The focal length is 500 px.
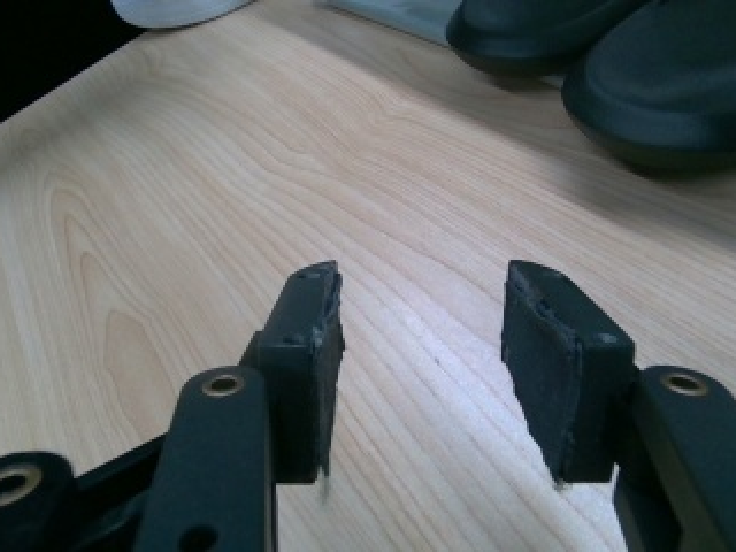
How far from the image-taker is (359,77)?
0.31 meters

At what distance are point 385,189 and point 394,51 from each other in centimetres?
12.6

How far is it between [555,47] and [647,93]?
0.197 feet

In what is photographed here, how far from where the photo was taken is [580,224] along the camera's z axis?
0.19 m

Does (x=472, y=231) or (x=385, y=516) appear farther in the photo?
(x=472, y=231)

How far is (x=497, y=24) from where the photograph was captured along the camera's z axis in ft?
0.75

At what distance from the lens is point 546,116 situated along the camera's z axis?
0.779ft

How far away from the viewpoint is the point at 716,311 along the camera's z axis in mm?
158

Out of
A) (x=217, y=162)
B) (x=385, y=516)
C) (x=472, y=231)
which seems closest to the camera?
(x=385, y=516)

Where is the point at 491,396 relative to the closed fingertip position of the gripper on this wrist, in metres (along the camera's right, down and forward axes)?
(0.029, 0.034, 0.053)

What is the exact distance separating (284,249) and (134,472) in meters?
0.18

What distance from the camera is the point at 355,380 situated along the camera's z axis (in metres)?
0.18

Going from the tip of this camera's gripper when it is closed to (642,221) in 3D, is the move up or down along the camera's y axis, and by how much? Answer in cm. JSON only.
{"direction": "up", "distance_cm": 2.7}

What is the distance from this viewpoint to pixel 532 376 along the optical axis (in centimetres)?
9.0

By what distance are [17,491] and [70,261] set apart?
0.892ft

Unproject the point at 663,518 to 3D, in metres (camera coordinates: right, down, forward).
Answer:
(0.039, 0.032, 0.064)

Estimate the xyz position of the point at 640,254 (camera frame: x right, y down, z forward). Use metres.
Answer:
(0.099, -0.008, 0.179)

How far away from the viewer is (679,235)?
178mm

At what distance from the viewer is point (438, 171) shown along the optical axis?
0.24 meters

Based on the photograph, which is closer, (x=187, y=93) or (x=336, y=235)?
(x=336, y=235)

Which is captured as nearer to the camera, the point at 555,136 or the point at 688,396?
the point at 688,396

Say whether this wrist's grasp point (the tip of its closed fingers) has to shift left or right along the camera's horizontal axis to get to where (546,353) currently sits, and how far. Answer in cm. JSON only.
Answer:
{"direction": "right", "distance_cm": 1.8}

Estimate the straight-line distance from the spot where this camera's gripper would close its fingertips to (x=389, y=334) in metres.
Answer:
0.08

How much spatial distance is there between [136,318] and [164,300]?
1.6 centimetres

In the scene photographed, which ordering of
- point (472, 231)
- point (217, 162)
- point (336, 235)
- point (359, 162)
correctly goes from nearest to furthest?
point (472, 231) < point (336, 235) < point (359, 162) < point (217, 162)

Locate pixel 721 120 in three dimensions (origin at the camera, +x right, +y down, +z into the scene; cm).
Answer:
(11.3, -5.0, 15.6)

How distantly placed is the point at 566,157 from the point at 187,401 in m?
0.20
